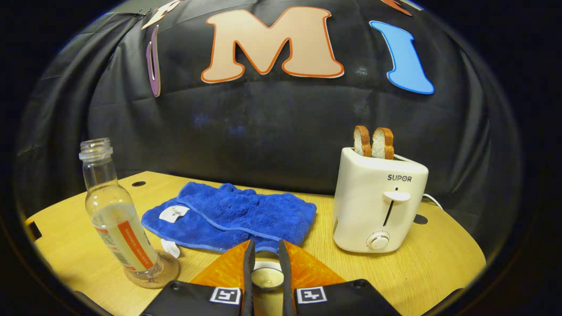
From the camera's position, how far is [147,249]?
129 mm

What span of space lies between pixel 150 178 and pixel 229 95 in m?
0.528

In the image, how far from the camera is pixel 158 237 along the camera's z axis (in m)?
0.227

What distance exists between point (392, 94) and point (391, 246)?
40.7 centimetres

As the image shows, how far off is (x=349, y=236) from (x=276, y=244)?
0.387 ft

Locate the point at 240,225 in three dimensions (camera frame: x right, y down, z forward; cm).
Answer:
(-7.0, 13.3, 26.8)

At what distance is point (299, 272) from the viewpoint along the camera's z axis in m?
0.081

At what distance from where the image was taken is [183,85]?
0.432 m

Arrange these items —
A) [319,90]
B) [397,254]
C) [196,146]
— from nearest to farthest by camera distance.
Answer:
[397,254] → [319,90] → [196,146]

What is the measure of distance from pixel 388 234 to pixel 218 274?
24.3 centimetres

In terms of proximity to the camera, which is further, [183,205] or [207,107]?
[207,107]

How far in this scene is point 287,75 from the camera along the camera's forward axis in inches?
15.42

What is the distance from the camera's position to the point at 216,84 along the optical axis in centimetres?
41.5

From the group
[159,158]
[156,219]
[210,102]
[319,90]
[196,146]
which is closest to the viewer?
[156,219]

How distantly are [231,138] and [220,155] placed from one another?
7.5 centimetres

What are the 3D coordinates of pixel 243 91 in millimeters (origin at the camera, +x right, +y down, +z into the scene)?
(-97, -206, 415)

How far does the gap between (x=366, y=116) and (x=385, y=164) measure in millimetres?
249

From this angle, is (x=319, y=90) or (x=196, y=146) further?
(x=196, y=146)

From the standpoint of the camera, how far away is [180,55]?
39.9cm

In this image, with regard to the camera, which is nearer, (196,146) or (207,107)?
(207,107)

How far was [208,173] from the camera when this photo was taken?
52.9 centimetres

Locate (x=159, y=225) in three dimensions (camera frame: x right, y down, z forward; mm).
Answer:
(-251, 155, 255)

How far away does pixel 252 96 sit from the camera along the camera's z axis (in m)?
0.417
